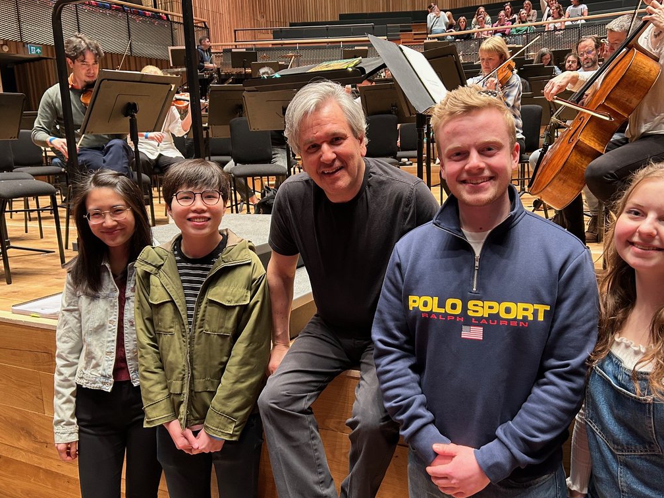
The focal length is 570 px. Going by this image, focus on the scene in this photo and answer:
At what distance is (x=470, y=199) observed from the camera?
1114 mm

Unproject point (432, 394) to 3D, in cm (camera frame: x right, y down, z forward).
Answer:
(21, 30, 116)

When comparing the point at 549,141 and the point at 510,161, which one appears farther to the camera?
the point at 549,141

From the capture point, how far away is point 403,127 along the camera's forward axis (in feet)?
16.6

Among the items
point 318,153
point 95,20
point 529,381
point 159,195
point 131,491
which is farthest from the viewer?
point 95,20

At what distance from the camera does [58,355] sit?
1.71 m

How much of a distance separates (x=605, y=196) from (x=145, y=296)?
5.45 ft

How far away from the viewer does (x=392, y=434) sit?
4.35 feet

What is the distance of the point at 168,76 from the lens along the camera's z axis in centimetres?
329

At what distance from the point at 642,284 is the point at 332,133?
2.41 feet

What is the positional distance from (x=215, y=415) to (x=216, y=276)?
36 cm

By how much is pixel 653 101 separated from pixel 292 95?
2.03 meters

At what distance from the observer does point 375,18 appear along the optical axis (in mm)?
14154

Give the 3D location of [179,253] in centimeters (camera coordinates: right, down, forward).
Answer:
(-42, 1, 159)

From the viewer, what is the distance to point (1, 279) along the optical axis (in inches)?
125

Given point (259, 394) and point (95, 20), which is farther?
point (95, 20)

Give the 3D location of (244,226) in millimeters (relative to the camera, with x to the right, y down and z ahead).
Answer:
(-399, -101, 2620)

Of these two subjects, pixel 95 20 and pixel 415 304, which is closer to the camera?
pixel 415 304

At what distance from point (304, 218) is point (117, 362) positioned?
724 mm

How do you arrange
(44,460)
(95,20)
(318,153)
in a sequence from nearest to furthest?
(318,153), (44,460), (95,20)

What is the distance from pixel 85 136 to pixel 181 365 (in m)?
2.57

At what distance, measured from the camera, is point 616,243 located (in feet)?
3.52

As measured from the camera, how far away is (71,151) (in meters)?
2.41
